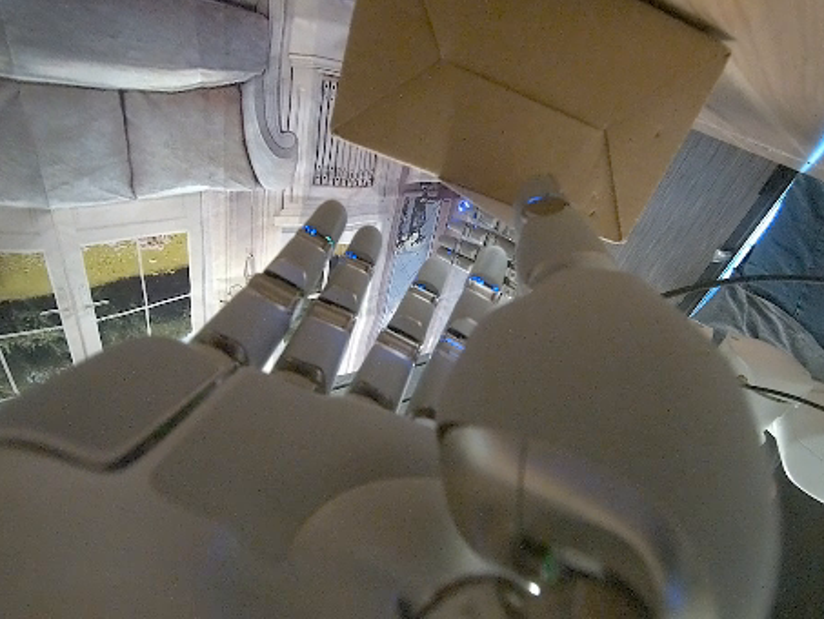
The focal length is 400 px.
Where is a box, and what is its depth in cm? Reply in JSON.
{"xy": [517, 73], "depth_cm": 16.5}
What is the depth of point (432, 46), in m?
0.16
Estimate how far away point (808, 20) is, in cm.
11.7
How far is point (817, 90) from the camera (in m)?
0.17
